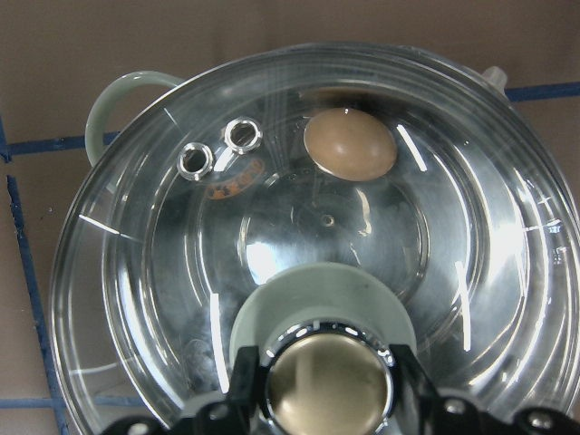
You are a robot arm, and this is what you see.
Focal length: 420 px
If you scatter-plot the objects' pixel coordinates on matplotlib's default y-up axes without inverting them, which of the egg located at (x=349, y=143) or the lid located at (x=136, y=272) is plotted higher?
A) the lid
B) the egg
-> A)
If you nudge a selection box from the lid located at (x=136, y=272) to the egg located at (x=349, y=143) on this image using arrow keys, do you press left or right?
A) right
B) left
-> A)
Project the centers of the lid located at (x=136, y=272) and the egg located at (x=349, y=143) onto the image's horizontal axis. Which end of the resulting interval, right or left, comes from the lid located at (x=136, y=272)?
A) left
B) right
-> A)
